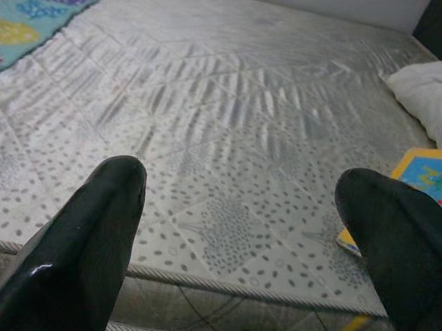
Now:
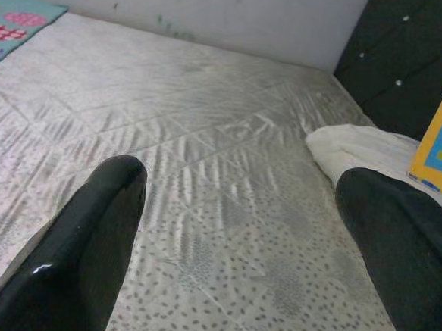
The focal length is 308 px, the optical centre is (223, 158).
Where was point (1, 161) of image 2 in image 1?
[103, 69]
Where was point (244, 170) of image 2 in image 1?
[323, 99]
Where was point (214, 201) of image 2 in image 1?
[296, 118]
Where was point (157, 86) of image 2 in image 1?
[233, 31]
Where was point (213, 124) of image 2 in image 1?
[289, 64]
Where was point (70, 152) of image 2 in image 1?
[160, 69]
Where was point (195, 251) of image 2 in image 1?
[282, 152]
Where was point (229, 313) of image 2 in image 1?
[319, 202]
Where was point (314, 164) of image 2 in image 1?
[396, 104]
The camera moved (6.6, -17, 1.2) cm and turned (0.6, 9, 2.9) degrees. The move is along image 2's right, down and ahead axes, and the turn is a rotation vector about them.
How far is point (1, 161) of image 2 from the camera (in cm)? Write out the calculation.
Same point in image 1: (103, 69)
Lens distortion: small
With the camera's turn undone = (103, 69) rotated by (-0.6, -9, -2.9) degrees = (39, 73)
Parallax in y = 73 − 161 = -88 px
Pixels from centre = 73 − 158 = -85 px
Depth = (focal length × move down − pixels from centre × move ahead) ÷ parallax = (308 × (-17) − (-85) × 1.2) ÷ (-88) = (-5236 − (-102)) ÷ (-88) = -5134 ÷ (-88) = 58.3 cm
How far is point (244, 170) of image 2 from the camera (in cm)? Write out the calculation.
Same point in image 1: (323, 99)
Lens distortion: small
With the camera's turn undone = (323, 99) rotated by (-0.6, -9, -2.9) degrees = (269, 101)
Parallax in y = 101 − 170 = -69 px
Pixels from centre = 101 − 158 = -57 px
Depth = (focal length × move down − pixels from centre × move ahead) ÷ parallax = (308 × (-17) − (-57) × 1.2) ÷ (-69) = (-5236 − (-68.4)) ÷ (-69) = -5167.6 ÷ (-69) = 74.9 cm
